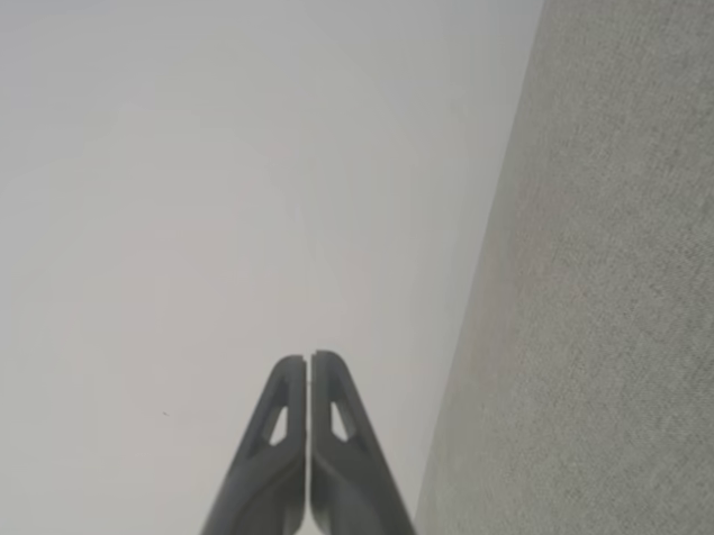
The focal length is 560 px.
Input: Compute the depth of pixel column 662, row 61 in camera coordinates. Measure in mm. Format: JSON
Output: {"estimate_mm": 218}
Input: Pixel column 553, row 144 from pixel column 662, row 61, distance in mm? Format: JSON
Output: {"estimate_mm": 96}
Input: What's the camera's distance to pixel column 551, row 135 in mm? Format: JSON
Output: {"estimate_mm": 318}
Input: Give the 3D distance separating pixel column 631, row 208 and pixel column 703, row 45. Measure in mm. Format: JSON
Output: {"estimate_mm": 63}
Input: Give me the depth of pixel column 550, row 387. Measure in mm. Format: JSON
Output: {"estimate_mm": 292}
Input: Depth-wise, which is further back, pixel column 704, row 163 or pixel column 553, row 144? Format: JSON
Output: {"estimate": "pixel column 553, row 144"}
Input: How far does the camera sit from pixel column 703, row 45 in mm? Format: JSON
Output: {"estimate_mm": 196}
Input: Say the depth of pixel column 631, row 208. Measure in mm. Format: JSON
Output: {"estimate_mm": 232}
